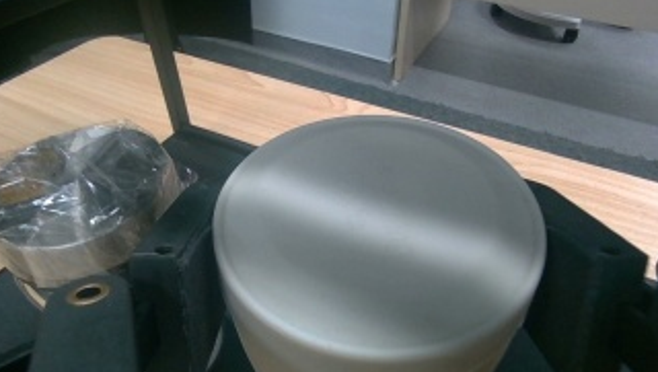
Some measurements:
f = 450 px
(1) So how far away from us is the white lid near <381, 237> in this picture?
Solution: 76 millimeters
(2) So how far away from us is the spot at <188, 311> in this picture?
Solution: 74 millimeters
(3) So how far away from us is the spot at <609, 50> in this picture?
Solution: 1891 millimeters
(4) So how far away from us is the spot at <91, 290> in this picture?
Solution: 69 millimeters
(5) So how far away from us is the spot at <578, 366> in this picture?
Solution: 78 millimeters
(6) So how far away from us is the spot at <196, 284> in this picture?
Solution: 78 millimeters
